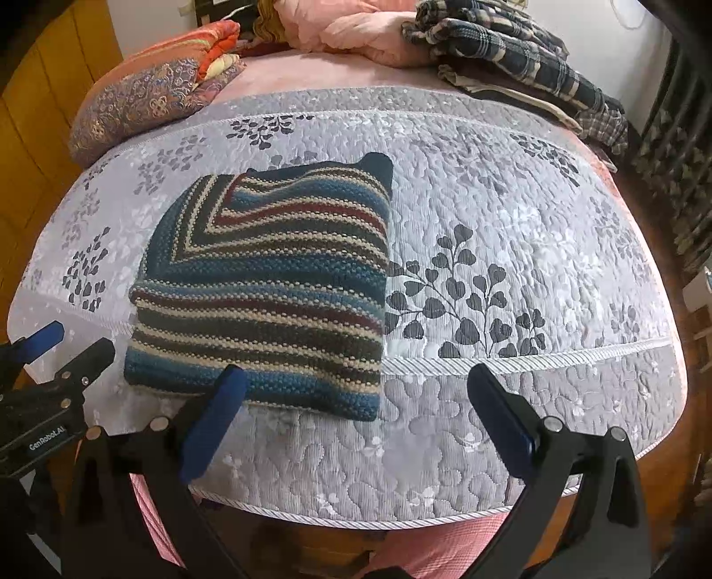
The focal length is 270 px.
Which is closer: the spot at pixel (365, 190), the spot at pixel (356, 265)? The spot at pixel (356, 265).
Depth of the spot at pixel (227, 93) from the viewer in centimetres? Approx. 61.4 centimeters.
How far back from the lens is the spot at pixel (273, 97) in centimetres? Approx. 54.0 centimeters.
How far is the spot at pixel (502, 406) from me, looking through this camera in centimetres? Approx. 8.2 centimeters.
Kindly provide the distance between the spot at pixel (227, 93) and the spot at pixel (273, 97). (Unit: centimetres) Approx. 24.2 centimeters.
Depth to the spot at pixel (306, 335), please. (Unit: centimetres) Approx. 20.6 centimeters.
